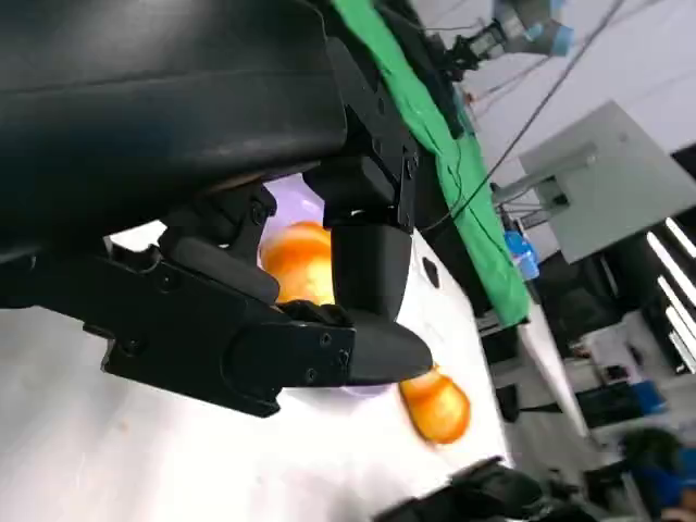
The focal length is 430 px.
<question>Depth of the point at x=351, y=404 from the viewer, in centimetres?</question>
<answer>34.6 cm.</answer>
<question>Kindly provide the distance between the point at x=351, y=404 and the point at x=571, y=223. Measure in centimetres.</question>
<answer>98.2 cm.</answer>
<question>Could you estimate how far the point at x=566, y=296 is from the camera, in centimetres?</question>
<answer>173.2 cm.</answer>
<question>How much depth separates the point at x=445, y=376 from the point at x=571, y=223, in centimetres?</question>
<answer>67.2 cm.</answer>
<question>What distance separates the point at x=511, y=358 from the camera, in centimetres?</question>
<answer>112.0 cm.</answer>
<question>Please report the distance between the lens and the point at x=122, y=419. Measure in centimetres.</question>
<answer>18.7 cm.</answer>
